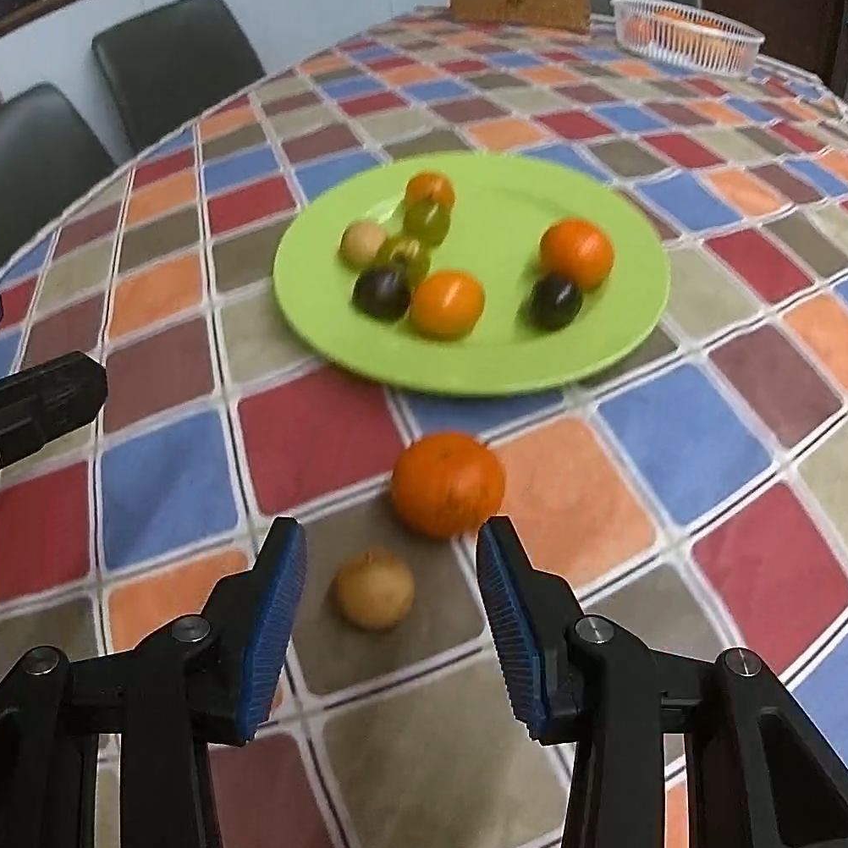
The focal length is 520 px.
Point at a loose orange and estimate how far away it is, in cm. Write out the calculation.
Position in the image: (447, 484)
Edge pixels: (389, 486), (506, 486)
Apparent size = 506 - 389 = 117 px
Actual size ~ 4.1 cm
Distance = focal length * actual size / apparent size = 520 * 4.1 / 117 = 18.2 cm
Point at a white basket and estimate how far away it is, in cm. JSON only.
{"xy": [688, 35], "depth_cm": 54.0}
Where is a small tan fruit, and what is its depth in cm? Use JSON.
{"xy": [374, 589], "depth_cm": 15.9}
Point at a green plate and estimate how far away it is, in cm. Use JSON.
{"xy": [629, 281], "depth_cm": 24.9}
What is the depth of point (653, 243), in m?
0.26
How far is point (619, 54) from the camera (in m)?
0.60
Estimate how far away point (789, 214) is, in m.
0.31
